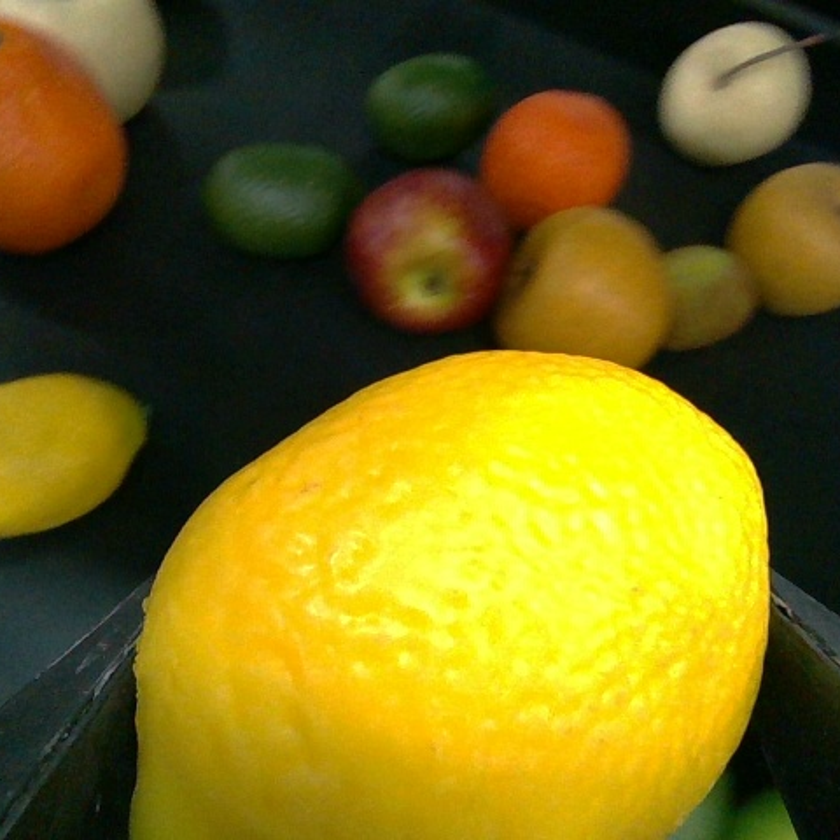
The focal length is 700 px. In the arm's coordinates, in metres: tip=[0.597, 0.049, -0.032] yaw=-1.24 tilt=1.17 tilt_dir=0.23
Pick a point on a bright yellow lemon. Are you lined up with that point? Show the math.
Bright yellow lemon: pixel (468, 597)
Spot straight below the gripper: (451, 585)
Gap right in the picture: about -0.010 m, ignoring height (the point only appears right of the landing spot because of the viewpoint)
Gap up in the picture: about -0.016 m
Picture right, in the arm's axes = (cos(yaw), sin(yaw)) = (cos(-1.24), sin(-1.24)) = (0.325, -0.946)
Picture up, in the arm's axes = (-sin(yaw), cos(yaw)) = (0.946, 0.325)
Move = gap right * picture right + gap up * picture up = -0.010 * (0.325, -0.946) + (-0.016) * (0.946, 0.325) = (-0.018, 0.004) m
Target = tip + move = (0.597, 0.049) + (-0.018, 0.004) = (0.579, 0.053) m
Distance to move = sqrt((-0.018)^2 + 0.004^2) = 0.018 m
Lined up (within 0.02 m)? 0.018 < 0.02, so yes
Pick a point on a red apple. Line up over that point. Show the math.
Red apple: pixel (431, 251)
Spot straight below the gripper: (451, 585)
Gap right in the picture: about 0.033 m, ignoring height (the point only appears left of the landing spot because of the viewpoint)
Gap up in the picture: about 0.214 m
Picture right, in the arm's axes = (cos(yaw), sin(yaw)) = (cos(-1.24), sin(-1.24)) = (0.325, -0.946)
Picture up, in the arm's axes = (-sin(yaw), cos(yaw)) = (0.946, 0.325)
Move = gap right * picture right + gap up * picture up = 0.033 * (0.325, -0.946) + 0.214 * (0.946, 0.325) = (0.213, 0.038) m
Target = tip + move = (0.597, 0.049) + (0.213, 0.038) = (0.810, 0.087) m
Distance to move = sqrt(0.213^2 + 0.038^2) = 0.216 m
Lined up to begin with (within 0.02 m)? 0.216 >= 0.02, so no
